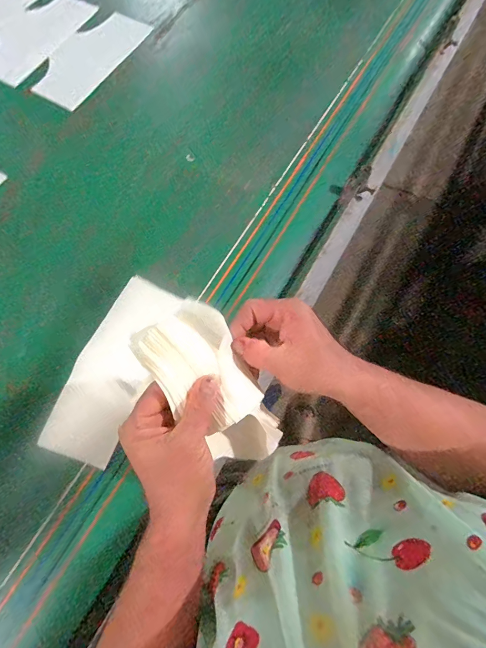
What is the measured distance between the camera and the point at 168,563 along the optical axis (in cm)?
30.6

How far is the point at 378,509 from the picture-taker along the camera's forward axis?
0.332 meters

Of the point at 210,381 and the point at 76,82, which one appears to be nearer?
the point at 210,381

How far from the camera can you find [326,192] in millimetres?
772

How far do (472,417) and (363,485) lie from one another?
131 millimetres

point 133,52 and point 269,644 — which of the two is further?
point 133,52

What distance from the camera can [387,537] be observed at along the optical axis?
11.90 inches

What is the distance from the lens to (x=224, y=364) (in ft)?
1.093

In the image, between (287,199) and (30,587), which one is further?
(287,199)

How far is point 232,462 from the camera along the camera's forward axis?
45.7 centimetres

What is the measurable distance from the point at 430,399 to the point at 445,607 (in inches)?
7.02

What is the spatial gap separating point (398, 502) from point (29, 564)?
52.6 centimetres

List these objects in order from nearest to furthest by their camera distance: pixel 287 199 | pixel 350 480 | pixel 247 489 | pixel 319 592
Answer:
pixel 319 592
pixel 350 480
pixel 247 489
pixel 287 199

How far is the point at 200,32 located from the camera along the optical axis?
89.9 cm

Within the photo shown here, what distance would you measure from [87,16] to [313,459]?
1.183 meters

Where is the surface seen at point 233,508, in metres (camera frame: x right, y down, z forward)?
(-0.013, 0.220, 0.419)

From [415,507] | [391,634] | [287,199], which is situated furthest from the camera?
[287,199]

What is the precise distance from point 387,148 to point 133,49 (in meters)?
0.655

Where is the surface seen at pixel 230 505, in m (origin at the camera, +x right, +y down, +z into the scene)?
(-0.018, 0.223, 0.433)

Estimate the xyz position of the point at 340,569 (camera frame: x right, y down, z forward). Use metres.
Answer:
(0.075, 0.194, 0.286)

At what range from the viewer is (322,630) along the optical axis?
0.242 m

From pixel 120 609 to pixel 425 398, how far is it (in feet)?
1.153

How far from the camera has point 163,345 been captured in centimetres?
31.0
